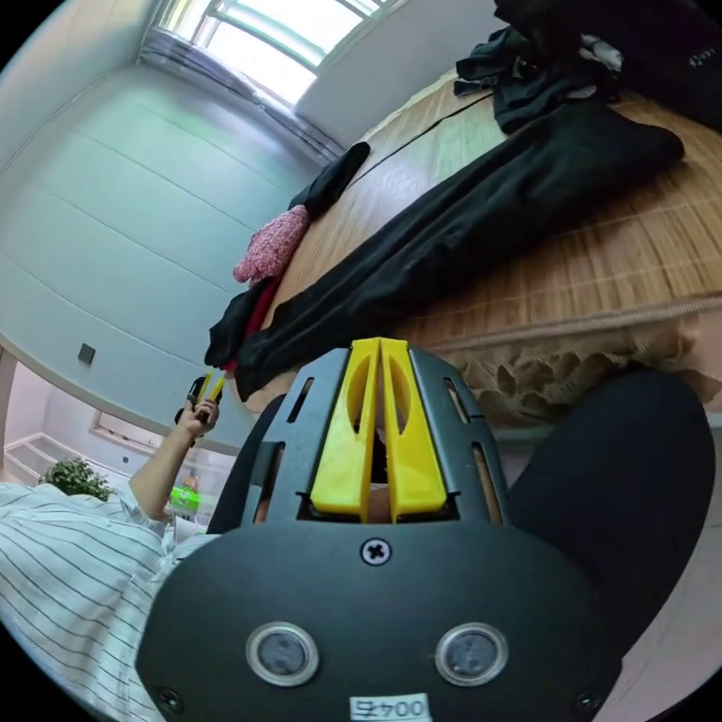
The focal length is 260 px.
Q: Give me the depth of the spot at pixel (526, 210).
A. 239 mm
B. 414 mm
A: A.
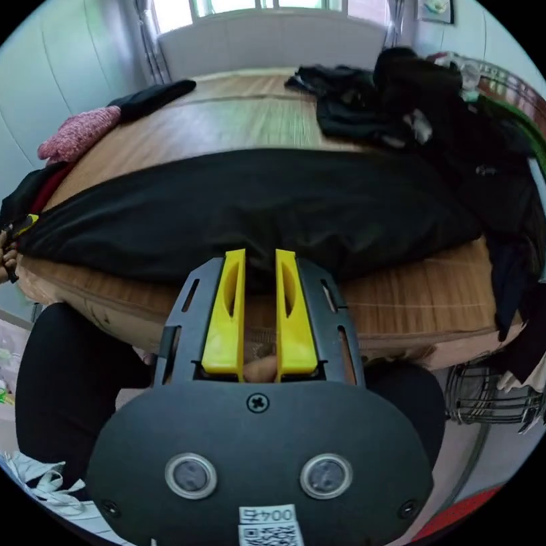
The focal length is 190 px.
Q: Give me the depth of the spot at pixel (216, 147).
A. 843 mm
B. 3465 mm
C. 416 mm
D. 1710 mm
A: C.
